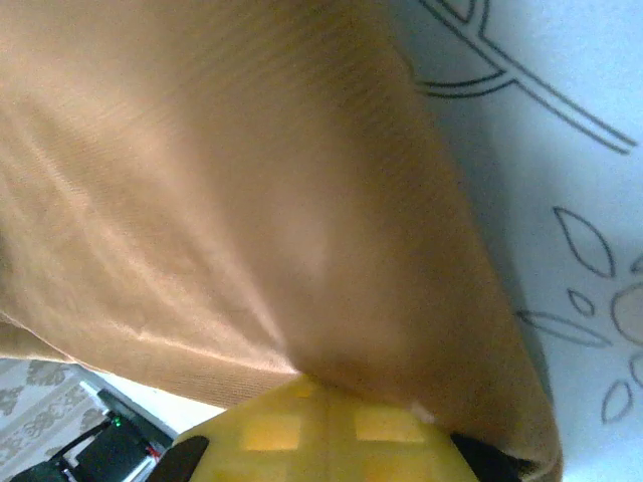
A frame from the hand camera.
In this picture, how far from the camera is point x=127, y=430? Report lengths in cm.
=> 43.9 centimeters.
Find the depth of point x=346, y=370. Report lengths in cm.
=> 8.2 centimeters.
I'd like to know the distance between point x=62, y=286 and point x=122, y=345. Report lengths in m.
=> 0.036 meters.
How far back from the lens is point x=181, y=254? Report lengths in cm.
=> 10.3 centimeters.
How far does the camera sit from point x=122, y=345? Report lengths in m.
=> 0.159 meters.
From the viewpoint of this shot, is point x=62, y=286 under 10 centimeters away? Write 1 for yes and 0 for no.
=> 0
